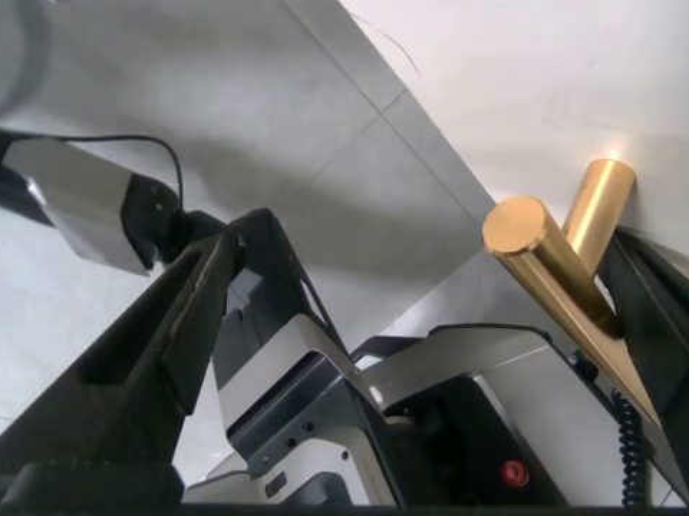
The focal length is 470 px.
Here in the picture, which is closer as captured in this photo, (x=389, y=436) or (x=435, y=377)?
(x=389, y=436)

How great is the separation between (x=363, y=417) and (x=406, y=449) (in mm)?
82

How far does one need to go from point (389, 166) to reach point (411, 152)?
41 millimetres

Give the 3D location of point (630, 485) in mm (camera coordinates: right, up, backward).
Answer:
(307, -244, -475)

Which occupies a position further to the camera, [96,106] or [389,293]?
[389,293]

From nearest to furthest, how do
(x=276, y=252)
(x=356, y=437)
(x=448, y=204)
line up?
(x=356, y=437) → (x=276, y=252) → (x=448, y=204)

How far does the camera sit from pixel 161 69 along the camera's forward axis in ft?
1.900

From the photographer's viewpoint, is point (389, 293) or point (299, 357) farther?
point (389, 293)

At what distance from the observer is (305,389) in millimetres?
467

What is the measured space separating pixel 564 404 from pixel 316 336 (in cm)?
31.5

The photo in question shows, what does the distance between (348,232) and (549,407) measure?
43.4 centimetres

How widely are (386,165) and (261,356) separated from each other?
0.374 meters

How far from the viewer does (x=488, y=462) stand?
577mm

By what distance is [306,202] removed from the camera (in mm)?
768

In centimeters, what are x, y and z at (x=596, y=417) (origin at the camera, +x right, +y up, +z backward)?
(29.3, -18.7, -52.0)

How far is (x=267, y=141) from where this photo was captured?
0.676 meters

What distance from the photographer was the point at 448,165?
30.05 inches

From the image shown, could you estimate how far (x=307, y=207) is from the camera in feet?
2.546

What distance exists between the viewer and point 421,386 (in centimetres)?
66.3

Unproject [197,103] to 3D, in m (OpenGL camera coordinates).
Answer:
(-0.190, 0.200, -0.619)

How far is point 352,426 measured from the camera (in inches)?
17.22

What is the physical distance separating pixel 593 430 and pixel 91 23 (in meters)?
0.730

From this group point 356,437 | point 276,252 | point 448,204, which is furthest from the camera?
point 448,204
